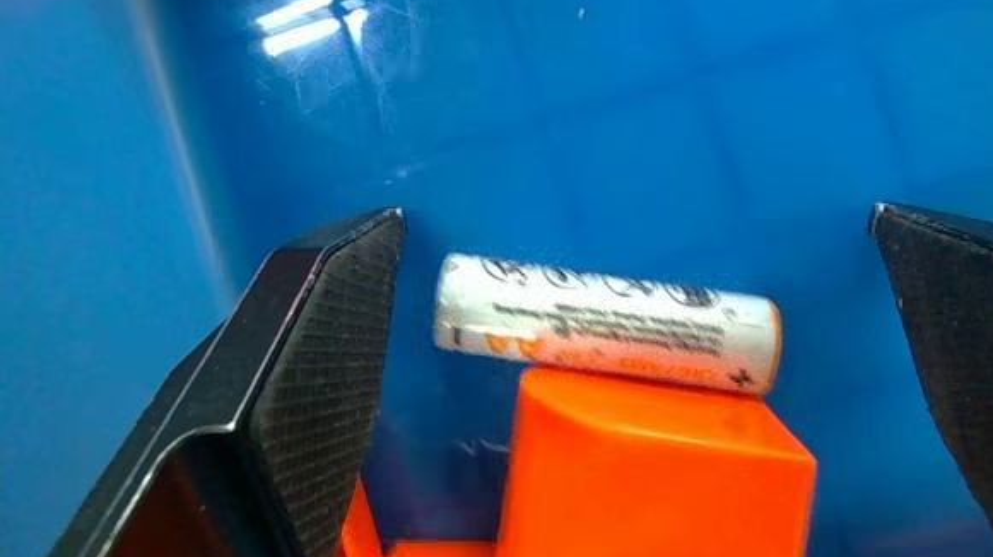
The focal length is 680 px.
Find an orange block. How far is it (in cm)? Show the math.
Pixel: (652, 491)
Opposite edges: (508, 482), (808, 524)
Span in the image = √((808 - 508)² + (524 - 482)²) = 303 px
Real span ≈ 3.6 cm
Distance from the camera = focal length × real span / span in the image = 680 × 3.6 / 303 = 8.1 cm
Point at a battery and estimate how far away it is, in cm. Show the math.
Pixel: (522, 311)
Opposite edges: (437, 299), (779, 348)
Span in the image = √((779 - 437)² + (348 - 299)²) = 345 px
Real span ≈ 4.8 cm
Distance from the camera = focal length × real span / span in the image = 680 × 4.8 / 345 = 9.5 cm
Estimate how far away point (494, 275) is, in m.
0.10
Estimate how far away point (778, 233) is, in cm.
10.5
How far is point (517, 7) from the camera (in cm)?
10.5
